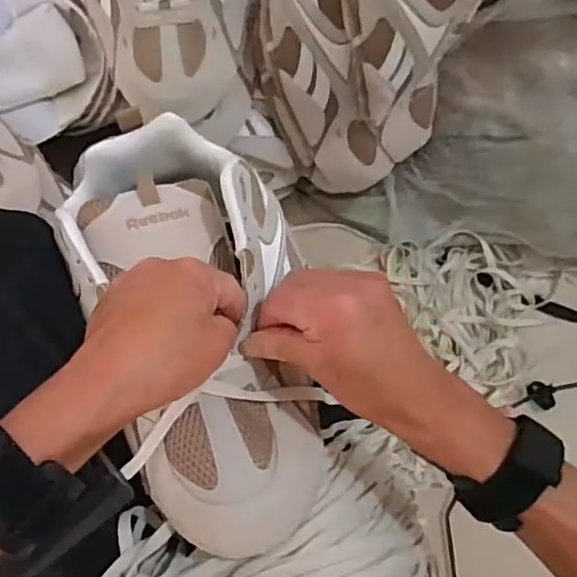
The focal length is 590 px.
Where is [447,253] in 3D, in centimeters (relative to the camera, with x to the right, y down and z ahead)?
(18.1, -3.8, 72.8)

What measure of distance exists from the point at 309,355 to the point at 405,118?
15.49 inches

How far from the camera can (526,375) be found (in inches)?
27.89

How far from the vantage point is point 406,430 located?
0.31 metres

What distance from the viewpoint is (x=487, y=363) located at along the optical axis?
27.44 inches

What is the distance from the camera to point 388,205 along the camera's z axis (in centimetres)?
72.3

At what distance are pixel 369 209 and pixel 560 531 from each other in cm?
48.5

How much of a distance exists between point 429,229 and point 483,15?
0.22m

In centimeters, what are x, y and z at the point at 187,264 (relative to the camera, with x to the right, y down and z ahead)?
(-4.9, -1.1, 27.6)

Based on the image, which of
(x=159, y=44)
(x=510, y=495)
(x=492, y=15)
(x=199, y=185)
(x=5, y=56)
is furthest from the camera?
(x=5, y=56)

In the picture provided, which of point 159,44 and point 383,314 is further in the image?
point 159,44

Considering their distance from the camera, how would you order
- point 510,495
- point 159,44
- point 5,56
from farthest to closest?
point 5,56 > point 159,44 > point 510,495

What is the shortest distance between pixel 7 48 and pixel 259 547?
65.7cm

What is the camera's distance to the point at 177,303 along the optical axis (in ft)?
0.81

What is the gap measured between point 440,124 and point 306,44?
0.19 m

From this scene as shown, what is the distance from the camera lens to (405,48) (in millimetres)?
541

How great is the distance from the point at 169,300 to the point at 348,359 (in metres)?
0.10

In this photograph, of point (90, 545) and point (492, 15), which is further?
point (492, 15)

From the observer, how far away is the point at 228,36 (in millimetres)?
567

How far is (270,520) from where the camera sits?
30.7 centimetres

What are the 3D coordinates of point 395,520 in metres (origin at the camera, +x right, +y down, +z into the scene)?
(0.062, 0.138, 0.350)

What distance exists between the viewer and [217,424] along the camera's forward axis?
313 millimetres

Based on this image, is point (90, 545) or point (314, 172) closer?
point (90, 545)
